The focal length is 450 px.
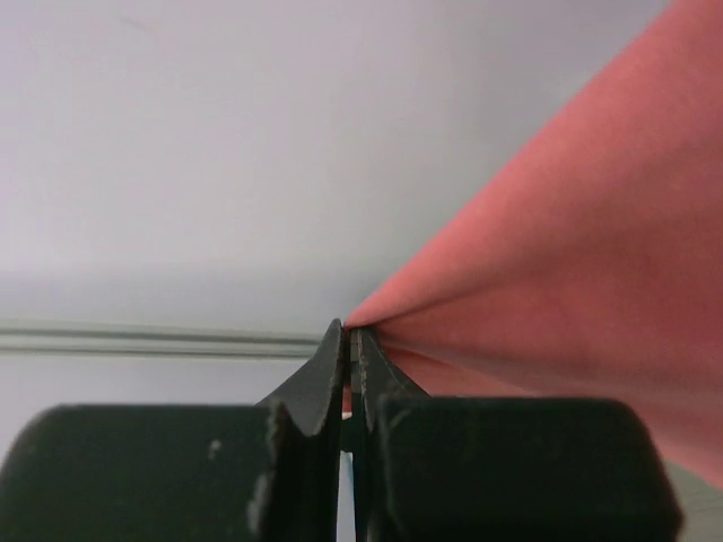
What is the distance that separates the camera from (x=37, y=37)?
0.765ft

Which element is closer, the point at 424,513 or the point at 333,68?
the point at 424,513

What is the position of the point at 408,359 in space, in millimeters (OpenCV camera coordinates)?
(15, 29, 148)

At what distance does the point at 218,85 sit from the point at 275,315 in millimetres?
337

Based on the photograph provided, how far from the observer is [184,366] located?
556 mm

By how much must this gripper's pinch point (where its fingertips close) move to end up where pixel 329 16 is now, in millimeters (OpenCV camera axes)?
(-16, -165, 102)

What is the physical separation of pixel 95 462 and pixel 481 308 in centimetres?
12.7

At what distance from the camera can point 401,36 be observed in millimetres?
271

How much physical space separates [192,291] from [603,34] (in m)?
0.43

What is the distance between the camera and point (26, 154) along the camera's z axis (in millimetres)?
294

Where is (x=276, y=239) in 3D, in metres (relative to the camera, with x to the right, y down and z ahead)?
(-0.083, -0.032, 0.427)

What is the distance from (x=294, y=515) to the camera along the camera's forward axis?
0.140ft

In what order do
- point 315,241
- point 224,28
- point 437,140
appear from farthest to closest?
point 315,241 → point 437,140 → point 224,28

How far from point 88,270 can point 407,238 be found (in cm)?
31.3

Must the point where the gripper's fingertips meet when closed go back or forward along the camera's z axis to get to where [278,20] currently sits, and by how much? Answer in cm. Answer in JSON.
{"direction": "forward", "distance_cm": 9.9}

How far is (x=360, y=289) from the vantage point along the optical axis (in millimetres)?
548

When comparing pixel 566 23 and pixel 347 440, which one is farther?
pixel 566 23

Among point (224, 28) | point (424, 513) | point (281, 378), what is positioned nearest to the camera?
point (424, 513)

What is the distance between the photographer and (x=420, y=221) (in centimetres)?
44.9

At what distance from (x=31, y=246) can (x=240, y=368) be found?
0.944 ft

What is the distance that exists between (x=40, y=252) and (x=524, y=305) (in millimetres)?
411

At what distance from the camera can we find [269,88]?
0.28 metres

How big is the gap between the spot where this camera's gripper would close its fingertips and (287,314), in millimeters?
431

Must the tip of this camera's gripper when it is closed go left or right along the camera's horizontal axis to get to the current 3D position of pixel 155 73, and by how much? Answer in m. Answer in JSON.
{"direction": "left", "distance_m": 0.120}

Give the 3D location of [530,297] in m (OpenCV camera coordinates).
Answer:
(0.055, 0.008, 0.145)

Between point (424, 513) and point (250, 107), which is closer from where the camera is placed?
point (424, 513)

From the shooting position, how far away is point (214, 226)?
39.2 cm
